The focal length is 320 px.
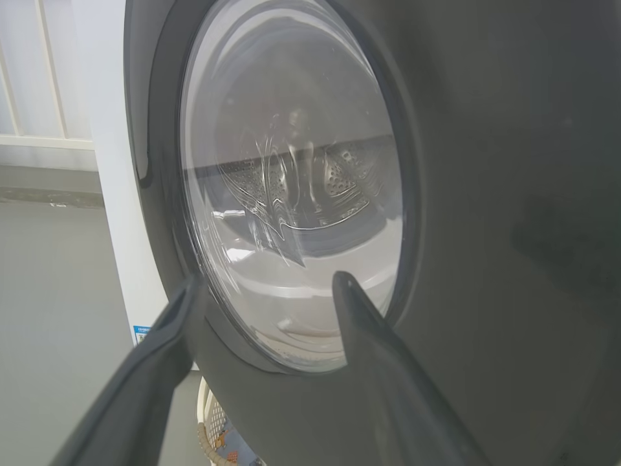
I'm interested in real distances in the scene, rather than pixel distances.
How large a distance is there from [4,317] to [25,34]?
0.96 m

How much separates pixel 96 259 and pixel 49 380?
43.0 centimetres

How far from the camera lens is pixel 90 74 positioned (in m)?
0.35

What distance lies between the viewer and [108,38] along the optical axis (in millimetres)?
334

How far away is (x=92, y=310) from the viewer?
0.72 metres

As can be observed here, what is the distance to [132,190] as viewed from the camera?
1.371 feet

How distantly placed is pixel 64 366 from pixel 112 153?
46.4 cm

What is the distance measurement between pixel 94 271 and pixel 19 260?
239 mm

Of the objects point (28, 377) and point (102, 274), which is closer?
point (28, 377)

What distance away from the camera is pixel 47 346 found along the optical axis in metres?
0.61

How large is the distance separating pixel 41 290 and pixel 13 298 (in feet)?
0.20

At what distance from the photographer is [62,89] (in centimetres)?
104.6

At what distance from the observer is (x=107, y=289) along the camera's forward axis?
0.79 m

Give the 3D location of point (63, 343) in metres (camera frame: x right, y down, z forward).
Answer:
(-0.518, 0.235, 0.621)

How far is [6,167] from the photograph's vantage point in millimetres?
1231

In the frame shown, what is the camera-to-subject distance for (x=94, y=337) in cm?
64.9

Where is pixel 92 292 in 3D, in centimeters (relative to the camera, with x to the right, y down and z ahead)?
(-55.9, 15.6, 77.3)

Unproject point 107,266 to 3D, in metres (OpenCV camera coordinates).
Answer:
(-0.582, 0.099, 0.868)

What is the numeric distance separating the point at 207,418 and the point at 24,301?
0.63 meters
